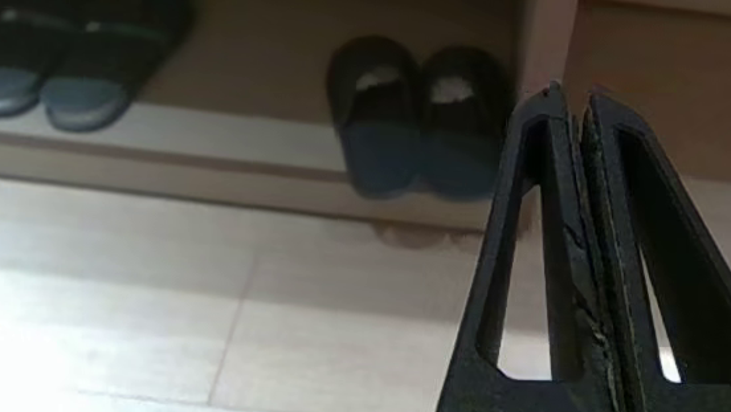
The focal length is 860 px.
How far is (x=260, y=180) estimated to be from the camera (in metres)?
0.98

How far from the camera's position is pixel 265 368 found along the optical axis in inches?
34.30

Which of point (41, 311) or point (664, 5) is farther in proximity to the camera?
point (664, 5)

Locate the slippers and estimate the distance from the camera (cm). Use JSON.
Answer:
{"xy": [405, 121], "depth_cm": 96.6}

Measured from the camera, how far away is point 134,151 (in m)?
0.98

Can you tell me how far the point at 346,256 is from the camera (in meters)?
0.97

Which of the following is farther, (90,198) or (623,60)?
(623,60)

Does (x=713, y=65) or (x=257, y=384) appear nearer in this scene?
(x=257, y=384)

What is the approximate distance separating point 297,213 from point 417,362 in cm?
23.8

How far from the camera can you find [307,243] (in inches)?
38.49

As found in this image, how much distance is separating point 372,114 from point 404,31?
0.20 m

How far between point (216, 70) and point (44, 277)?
30.0cm

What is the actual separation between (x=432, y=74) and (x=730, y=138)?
0.43 m

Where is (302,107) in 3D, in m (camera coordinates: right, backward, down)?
(-0.070, -1.019, -0.117)

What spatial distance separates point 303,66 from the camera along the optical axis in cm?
107.2

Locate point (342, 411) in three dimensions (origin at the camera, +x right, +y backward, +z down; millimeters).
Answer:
(-18, -838, 193)

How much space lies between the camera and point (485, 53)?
1060mm

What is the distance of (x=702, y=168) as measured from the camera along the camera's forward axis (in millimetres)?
1059
